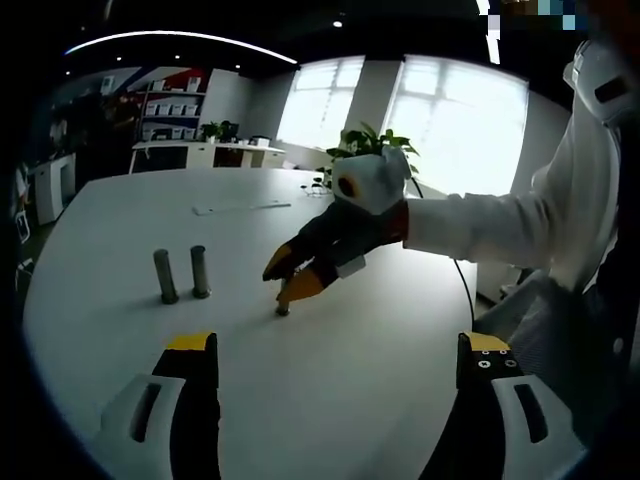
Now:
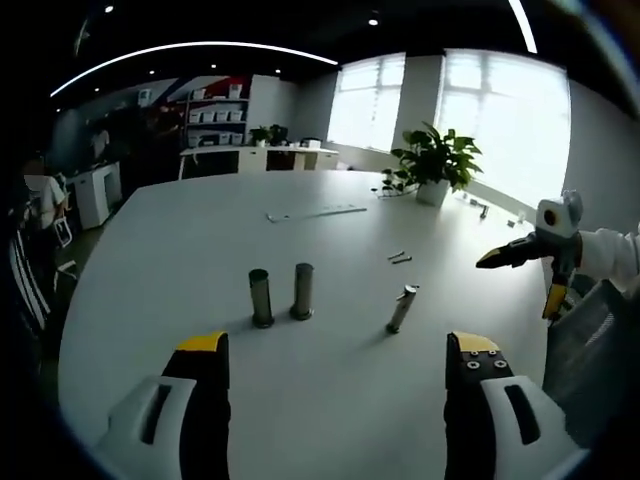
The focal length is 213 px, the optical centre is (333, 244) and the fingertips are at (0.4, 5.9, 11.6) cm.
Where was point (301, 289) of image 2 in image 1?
[197, 269]
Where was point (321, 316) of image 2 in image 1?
[219, 296]
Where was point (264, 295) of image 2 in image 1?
[167, 274]
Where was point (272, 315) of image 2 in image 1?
[176, 293]
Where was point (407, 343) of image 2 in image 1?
[295, 324]
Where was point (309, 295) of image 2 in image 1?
[204, 275]
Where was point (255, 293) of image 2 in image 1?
[160, 272]
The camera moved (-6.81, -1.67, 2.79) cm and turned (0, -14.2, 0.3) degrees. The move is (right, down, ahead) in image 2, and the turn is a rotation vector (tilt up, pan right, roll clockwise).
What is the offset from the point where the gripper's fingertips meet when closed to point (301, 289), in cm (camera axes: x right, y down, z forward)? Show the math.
Same point in image 1: (197, 269)
Lens distortion: too large to triangulate
Depth ≈ 21.0 cm
Right of the camera = (x − centre x) × depth ÷ focal length = (301 − 333) × 21.0 ÷ 213 = -3.2 cm
Down from the camera = (y − centre y) × depth ÷ focal length = (289 − 244) × 21.0 ÷ 213 = 4.4 cm
From the fingertips = (right, down, depth) − fingertips = (-3.2, 4.4, 21.0) − (0.4, 5.9, 11.6) = (-3.6, -1.5, 9.4) cm
Between the fingers? no
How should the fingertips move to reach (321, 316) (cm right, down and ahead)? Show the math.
Same point in image 1: (219, 296)
Lens distortion: too large to triangulate
Depth ≈ 23.8 cm
Right of the camera ≈ -1.4 cm
Down from the camera ≈ 8.4 cm
From the fingertips = (right, down, depth) − fingertips = (-1.4, 8.4, 23.8) − (0.4, 5.9, 11.6) = (-1.8, 2.5, 12.2) cm
Between the fingers? no
